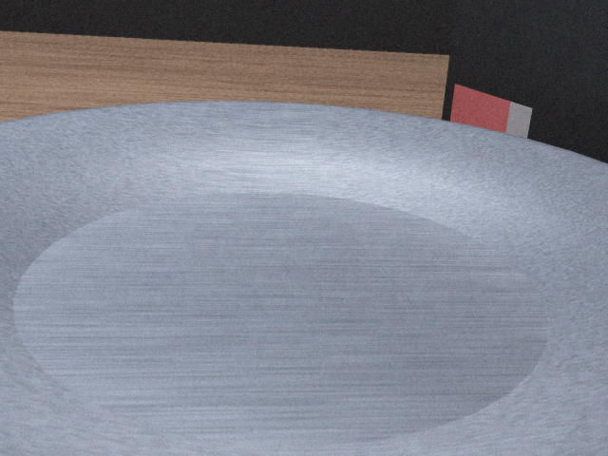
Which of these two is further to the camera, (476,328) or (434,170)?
(434,170)

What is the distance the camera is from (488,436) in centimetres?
14.1

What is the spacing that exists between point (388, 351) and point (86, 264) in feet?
0.283

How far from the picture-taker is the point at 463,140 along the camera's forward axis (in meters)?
0.280

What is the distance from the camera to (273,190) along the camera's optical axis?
0.267m

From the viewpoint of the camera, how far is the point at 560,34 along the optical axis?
0.970ft

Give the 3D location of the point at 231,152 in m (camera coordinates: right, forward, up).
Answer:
(-0.027, 0.281, 0.028)

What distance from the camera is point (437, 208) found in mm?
255

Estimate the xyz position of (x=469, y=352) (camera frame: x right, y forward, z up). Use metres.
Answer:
(0.038, 0.175, -0.029)

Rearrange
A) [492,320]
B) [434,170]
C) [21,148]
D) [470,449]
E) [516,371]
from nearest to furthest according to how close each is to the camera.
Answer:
1. [470,449]
2. [516,371]
3. [492,320]
4. [21,148]
5. [434,170]

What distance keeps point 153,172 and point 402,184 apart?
8.7cm

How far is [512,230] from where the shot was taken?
0.777 feet

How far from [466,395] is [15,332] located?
10.1 cm

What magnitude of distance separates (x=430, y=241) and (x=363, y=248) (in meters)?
0.023

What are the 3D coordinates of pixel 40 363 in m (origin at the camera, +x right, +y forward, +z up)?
(-0.056, 0.161, -0.029)

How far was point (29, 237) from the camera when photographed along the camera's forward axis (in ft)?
0.705

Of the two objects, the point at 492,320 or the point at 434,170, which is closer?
the point at 492,320

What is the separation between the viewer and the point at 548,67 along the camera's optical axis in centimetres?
30.3

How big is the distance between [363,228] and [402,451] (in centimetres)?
11.1

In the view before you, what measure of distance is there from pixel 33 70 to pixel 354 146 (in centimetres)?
25.0

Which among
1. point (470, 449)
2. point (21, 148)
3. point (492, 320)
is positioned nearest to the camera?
point (470, 449)

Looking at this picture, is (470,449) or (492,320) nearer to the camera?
(470,449)

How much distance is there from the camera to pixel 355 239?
23.2cm
